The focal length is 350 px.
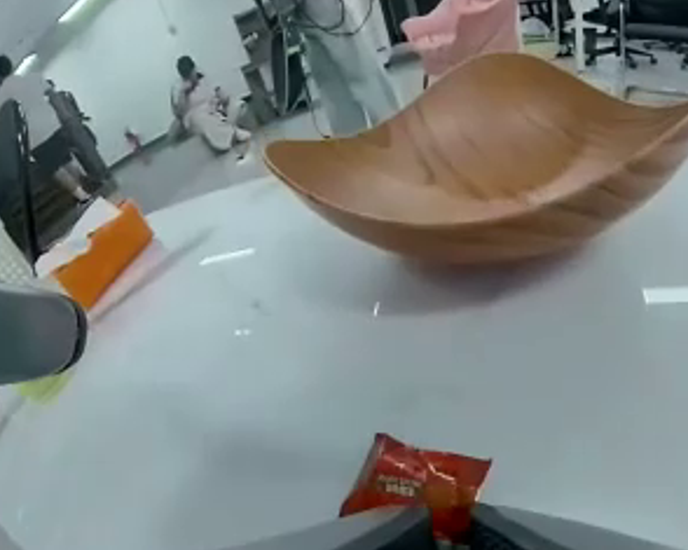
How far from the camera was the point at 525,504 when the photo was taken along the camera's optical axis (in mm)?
97

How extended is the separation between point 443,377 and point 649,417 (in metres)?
0.09

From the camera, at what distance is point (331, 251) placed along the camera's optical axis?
289 millimetres

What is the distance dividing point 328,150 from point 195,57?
16.844 ft

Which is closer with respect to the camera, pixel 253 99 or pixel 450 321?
pixel 450 321

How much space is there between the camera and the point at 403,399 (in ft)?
0.52

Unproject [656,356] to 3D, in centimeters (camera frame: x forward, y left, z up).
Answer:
(11.4, -13.7, -3.3)

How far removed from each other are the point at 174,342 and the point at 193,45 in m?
5.15

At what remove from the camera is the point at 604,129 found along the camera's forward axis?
19.4 cm

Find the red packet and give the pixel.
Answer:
(420, 478)

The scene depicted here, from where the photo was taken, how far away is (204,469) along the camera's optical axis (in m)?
0.17

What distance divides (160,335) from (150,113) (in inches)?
229.82

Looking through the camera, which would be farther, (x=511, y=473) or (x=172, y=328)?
(x=172, y=328)

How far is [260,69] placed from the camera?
4.05 meters

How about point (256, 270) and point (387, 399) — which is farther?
point (256, 270)

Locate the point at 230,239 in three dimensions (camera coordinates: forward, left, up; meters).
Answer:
(0.393, 0.122, 0.038)

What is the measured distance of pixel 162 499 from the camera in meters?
0.17

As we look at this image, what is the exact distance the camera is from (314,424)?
0.17 metres
